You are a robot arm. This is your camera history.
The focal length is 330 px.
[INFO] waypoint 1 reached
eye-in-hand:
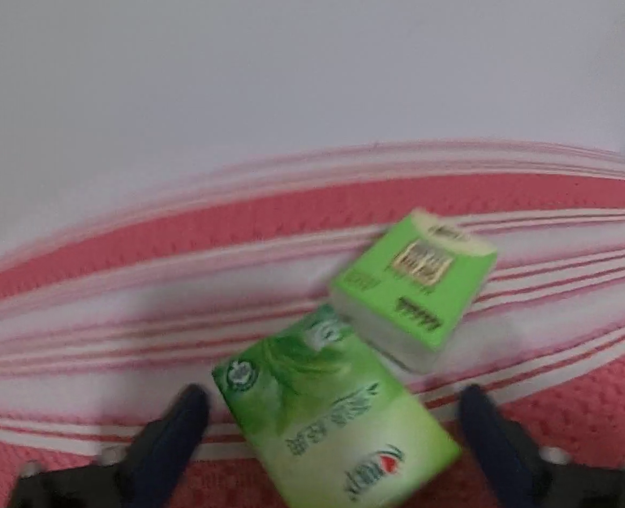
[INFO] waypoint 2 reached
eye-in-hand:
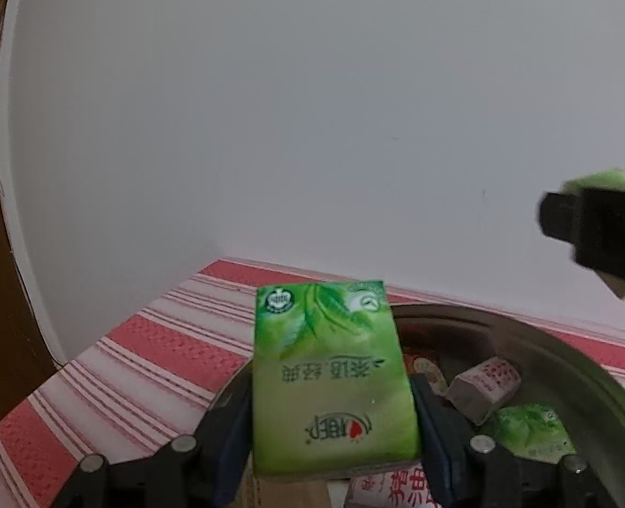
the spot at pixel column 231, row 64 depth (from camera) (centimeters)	41.8
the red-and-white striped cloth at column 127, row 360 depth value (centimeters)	31.6
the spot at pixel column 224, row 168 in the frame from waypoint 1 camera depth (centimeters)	29.2
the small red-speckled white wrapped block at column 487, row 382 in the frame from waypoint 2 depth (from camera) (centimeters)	19.9
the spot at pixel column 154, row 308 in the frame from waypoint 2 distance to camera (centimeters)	41.9
